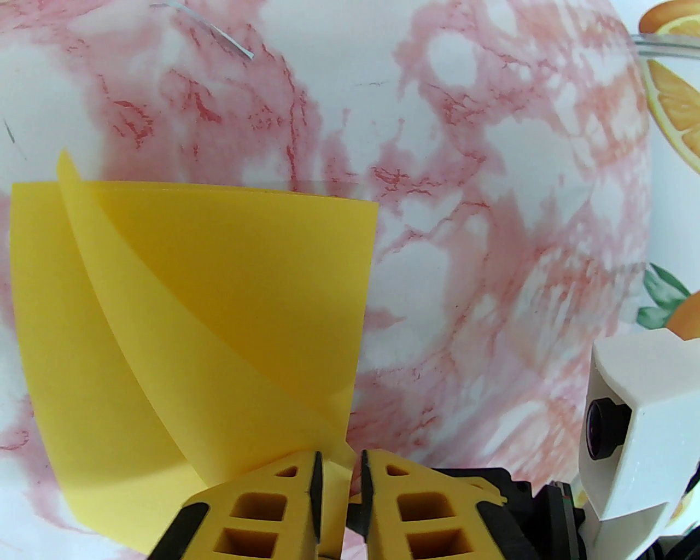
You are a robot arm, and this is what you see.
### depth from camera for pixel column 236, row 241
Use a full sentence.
Pixel column 236, row 241 lies at roughly 8.6 centimetres from the camera.

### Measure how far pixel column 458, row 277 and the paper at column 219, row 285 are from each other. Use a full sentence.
A straight line from pixel column 458, row 277 to the paper at column 219, row 285 would be 8.9 centimetres long.

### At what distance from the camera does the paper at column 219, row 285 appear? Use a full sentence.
In this image, the depth of the paper at column 219, row 285 is roughly 8.6 centimetres.

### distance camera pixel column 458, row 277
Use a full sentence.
Pixel column 458, row 277 has a depth from the camera of 13.6 centimetres.

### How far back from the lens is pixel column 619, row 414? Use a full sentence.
The depth of pixel column 619, row 414 is 6.7 centimetres.

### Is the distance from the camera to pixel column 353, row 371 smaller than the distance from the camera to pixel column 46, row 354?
no

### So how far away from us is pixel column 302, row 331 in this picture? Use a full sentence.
In this image, the depth of pixel column 302, row 331 is roughly 10.1 centimetres.

